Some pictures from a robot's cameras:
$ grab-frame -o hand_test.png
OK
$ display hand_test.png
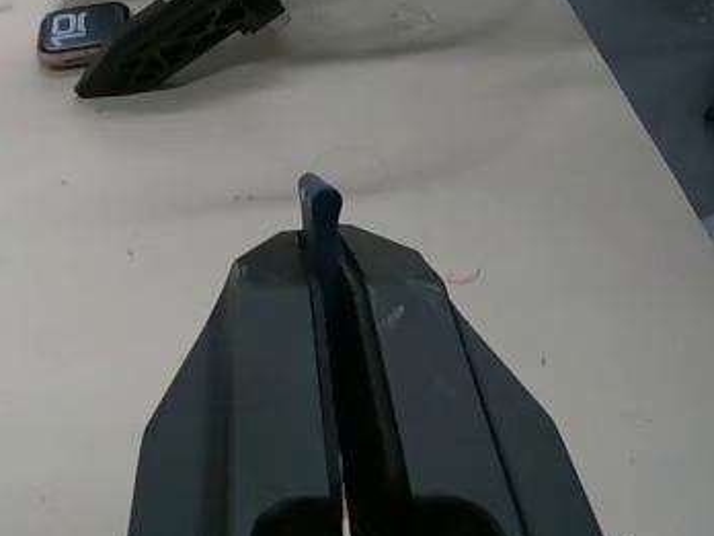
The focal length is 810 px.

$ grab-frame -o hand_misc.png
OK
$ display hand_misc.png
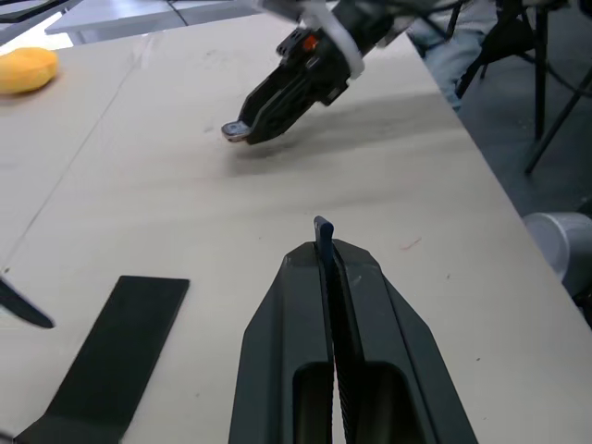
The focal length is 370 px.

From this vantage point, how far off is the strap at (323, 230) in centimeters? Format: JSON {"result_cm": 8.7}
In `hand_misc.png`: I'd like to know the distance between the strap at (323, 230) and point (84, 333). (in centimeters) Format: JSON {"result_cm": 22.8}
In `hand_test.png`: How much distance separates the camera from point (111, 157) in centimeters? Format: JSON {"result_cm": 29.1}
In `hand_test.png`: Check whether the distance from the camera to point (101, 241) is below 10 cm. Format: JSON {"result": false}
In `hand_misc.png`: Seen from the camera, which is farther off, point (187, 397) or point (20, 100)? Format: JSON {"result": "point (20, 100)"}
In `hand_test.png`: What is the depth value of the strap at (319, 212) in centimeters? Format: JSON {"result_cm": 8.5}
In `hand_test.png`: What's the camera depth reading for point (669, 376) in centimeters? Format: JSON {"result_cm": 23.5}
